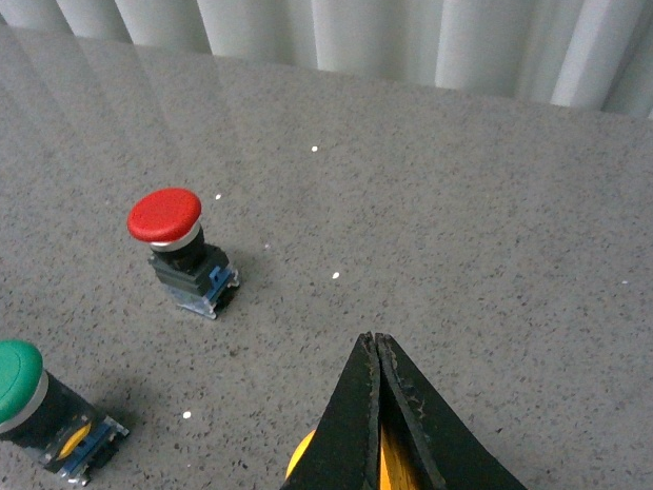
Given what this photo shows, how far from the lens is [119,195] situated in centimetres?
36.4

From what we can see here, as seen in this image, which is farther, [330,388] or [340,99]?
[340,99]

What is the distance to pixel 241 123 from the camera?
1.406 feet

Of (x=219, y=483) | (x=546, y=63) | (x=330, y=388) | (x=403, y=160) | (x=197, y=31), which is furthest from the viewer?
(x=197, y=31)

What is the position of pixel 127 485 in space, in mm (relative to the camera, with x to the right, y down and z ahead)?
(-97, 117, 200)

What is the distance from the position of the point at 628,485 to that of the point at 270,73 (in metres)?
0.489

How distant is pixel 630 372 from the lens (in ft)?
0.706

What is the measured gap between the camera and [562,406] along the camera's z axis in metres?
0.207

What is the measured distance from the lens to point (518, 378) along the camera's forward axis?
0.219m

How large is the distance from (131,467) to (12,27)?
0.796 m

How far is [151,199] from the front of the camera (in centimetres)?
23.3

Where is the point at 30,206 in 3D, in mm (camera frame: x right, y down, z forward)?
(-260, -34, 365)

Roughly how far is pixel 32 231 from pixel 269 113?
241mm

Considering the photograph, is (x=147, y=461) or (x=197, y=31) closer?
(x=147, y=461)

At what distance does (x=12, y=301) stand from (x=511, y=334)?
12.97 inches

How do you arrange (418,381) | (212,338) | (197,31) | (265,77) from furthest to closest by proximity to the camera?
(197,31)
(265,77)
(212,338)
(418,381)

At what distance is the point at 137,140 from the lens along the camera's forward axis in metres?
0.424

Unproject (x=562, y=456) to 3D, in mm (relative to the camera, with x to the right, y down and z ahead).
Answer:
(110, 99, 191)

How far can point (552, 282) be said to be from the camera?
0.847 feet

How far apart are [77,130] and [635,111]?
568mm

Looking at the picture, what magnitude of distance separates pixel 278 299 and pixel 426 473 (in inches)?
8.43

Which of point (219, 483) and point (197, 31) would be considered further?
point (197, 31)

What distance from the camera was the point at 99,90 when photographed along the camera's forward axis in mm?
516
